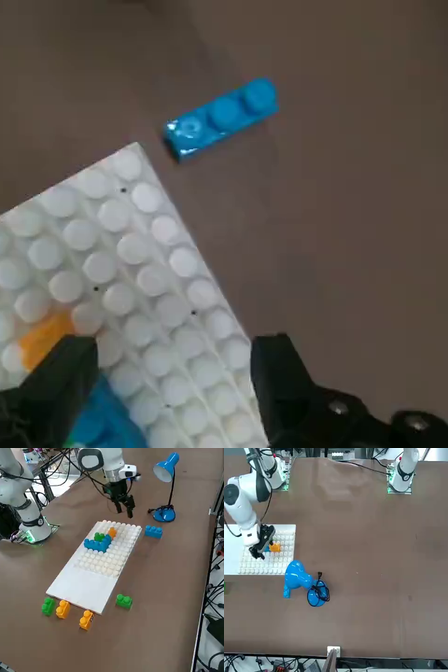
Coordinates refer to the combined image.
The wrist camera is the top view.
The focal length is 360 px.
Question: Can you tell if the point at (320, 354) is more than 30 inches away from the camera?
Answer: no

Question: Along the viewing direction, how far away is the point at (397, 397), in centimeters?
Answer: about 39.5 centimeters

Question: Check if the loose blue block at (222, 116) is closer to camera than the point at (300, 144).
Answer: yes

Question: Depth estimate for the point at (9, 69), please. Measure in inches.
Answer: about 11.8 inches

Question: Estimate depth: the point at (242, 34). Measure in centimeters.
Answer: about 34.0 centimeters

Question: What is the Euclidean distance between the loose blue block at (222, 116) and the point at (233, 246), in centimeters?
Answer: about 12.5 centimeters

